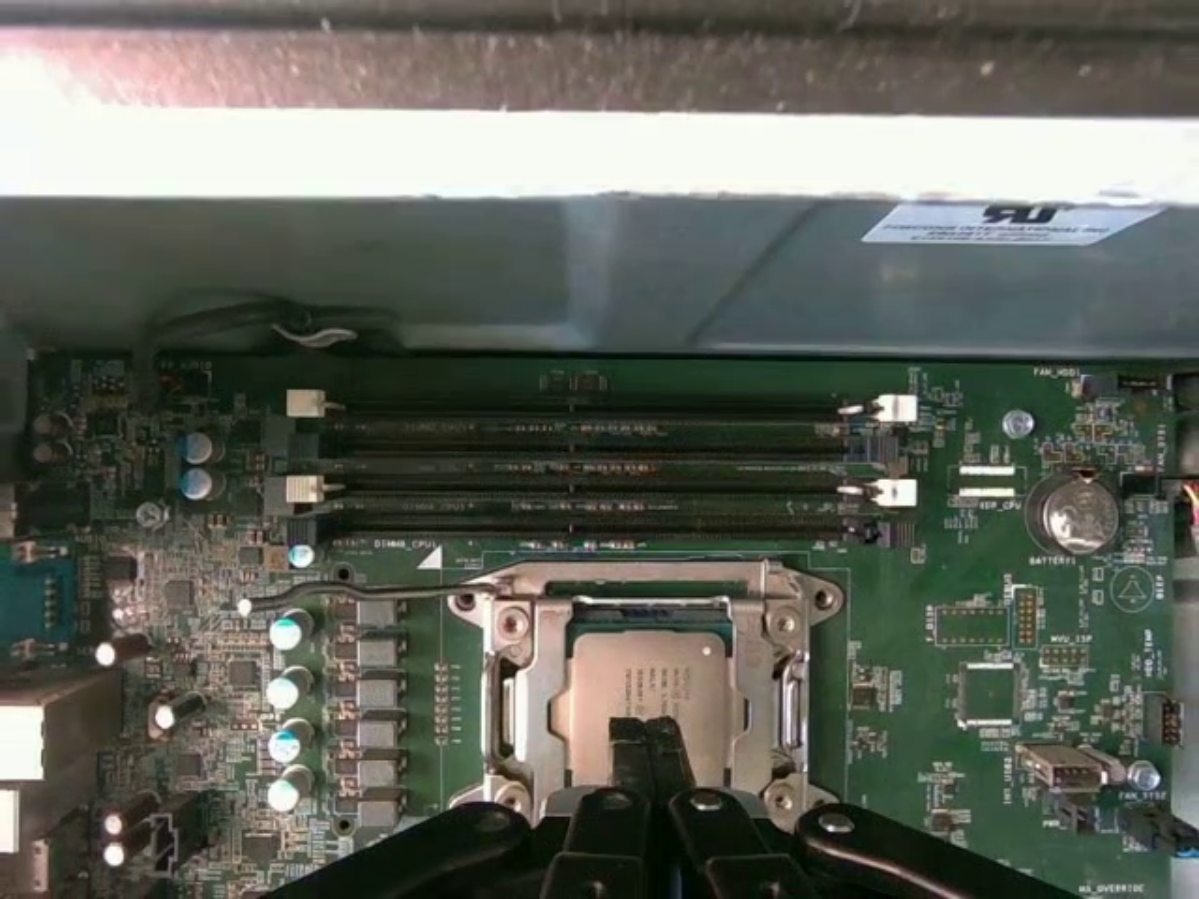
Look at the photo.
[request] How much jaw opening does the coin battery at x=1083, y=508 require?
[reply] 20 mm.
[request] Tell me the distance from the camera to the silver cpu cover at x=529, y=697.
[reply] 185 mm.
